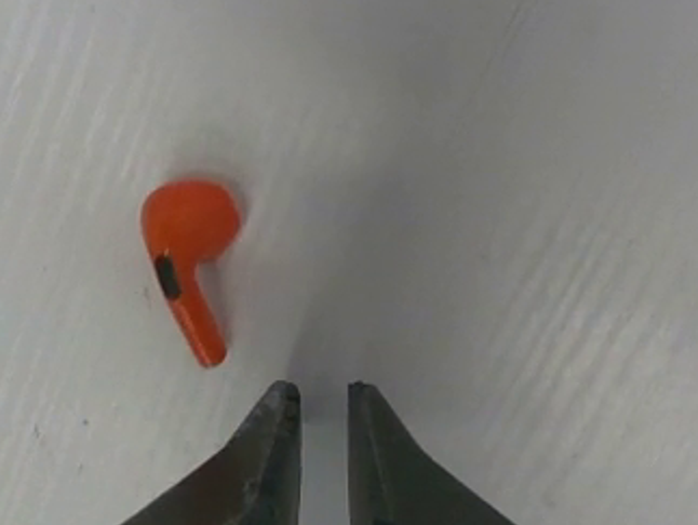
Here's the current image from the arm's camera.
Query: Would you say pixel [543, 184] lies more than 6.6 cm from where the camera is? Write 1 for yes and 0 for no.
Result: 1
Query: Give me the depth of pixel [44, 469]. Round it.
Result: 16 cm
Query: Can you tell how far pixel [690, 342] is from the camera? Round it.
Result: 15 cm
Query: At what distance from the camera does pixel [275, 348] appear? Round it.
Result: 15 cm
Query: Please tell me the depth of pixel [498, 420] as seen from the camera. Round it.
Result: 15 cm
